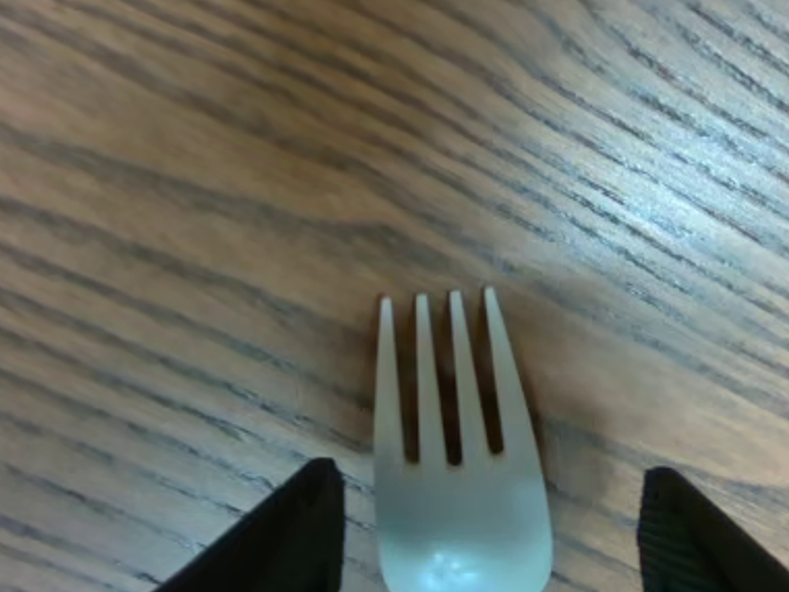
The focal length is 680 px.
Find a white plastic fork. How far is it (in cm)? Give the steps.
Location: (462, 512)
Edges: (376, 467), (537, 451)
Span in the image = sqrt((537 - 376)**2 + (467 - 451)**2) = 162 px
Actual span ~ 2.5 cm
Distance = focal length * actual span / span in the image = 680 * 2.5 / 162 = 10.5 cm
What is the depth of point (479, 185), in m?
0.10
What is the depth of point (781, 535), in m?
0.12
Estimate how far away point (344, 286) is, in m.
0.10
